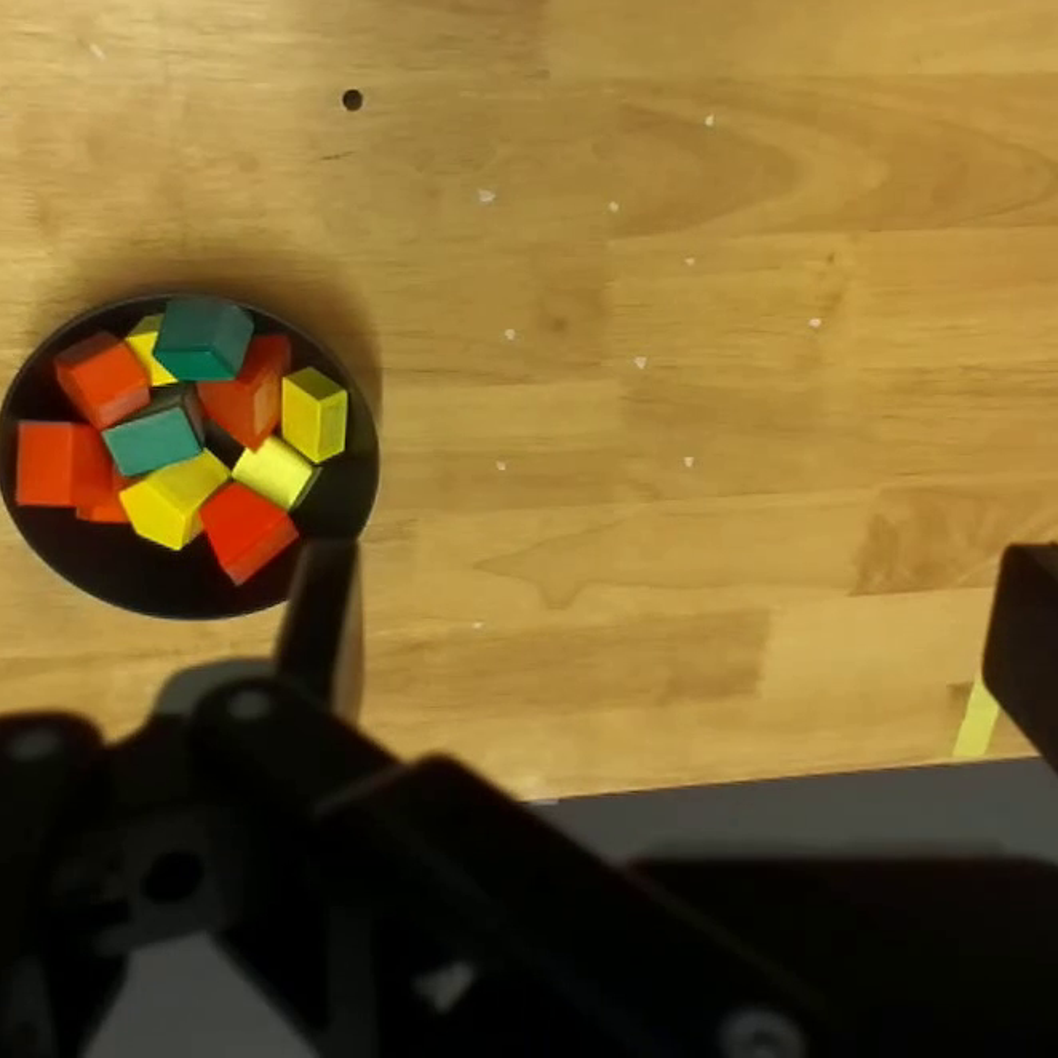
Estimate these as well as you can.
**Question:** If the camera had to dodge the black bowl at column 157, row 580, which way should it dodge, right or left?
**Answer:** Right

**Question:** If something struck the black bowl at column 157, row 580 on its left as seen in the photo, would the black bowl at column 157, row 580 move toward the middle or the edge of the frame?
**Answer:** The middle

